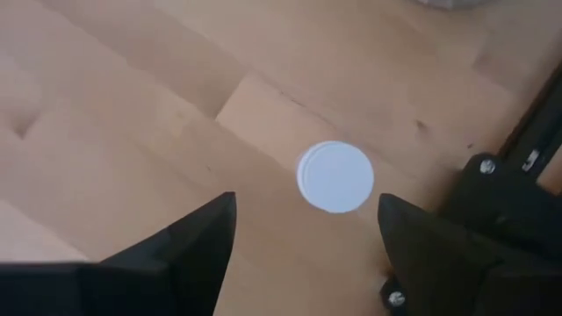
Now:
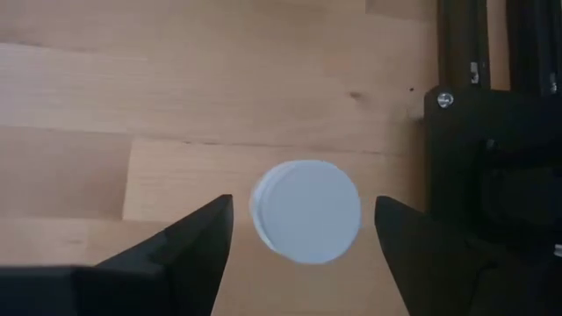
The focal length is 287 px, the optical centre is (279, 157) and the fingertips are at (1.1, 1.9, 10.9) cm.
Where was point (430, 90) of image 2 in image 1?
[480, 154]
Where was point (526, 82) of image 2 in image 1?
out of view
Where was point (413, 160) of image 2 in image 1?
[434, 197]
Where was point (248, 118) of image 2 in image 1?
[333, 99]
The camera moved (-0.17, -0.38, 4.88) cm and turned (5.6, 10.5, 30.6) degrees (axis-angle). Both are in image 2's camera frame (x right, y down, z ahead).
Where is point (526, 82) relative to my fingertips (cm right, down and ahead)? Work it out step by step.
Match in image 1: out of view, so can't triangulate
Depth by eye ≈ 16.9 cm
Right of the camera ≈ 14.8 cm
Down from the camera ≈ -4.5 cm
From the fingertips = (right, down, depth) - fingertips = (14.8, -4.5, 16.9) - (1.1, 1.9, 10.9) = (13.7, -6.4, 6.0) cm
Would the fingertips close on that exact spot? no
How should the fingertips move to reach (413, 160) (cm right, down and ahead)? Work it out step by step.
Match in image 1: (434, 197)
Lens distortion: small
Without the rotation = (434, 197) rotated by (-5.6, -10.5, -30.6) degrees = (380, 155)
Disparity in x = 380 - 413 = -33 px
Pixels from centre = 380 - 279 = 101 px
Depth = (focal length * move right - pixels from centre * move ahead) / disparity = (287 * (-0.17) - 101 * 4.88) / (-33) = (-48.79 - 492.88) / (-33) = -541.67 / (-33) = 16.4 cm
Right of the camera = (x - centre x) * depth / focal length = (413 - 279) * 16.4 / 287 = 7.7 cm
Down from the camera = (y - centre y) * depth / focal length = (160 - 157) * 16.4 / 287 = 0.2 cm
From the fingertips = (right, down, depth) - fingertips = (7.7, 0.2, 16.4) - (1.1, 1.9, 10.9) = (6.6, -1.7, 5.5) cm
Would the fingertips close on that exact spot? no
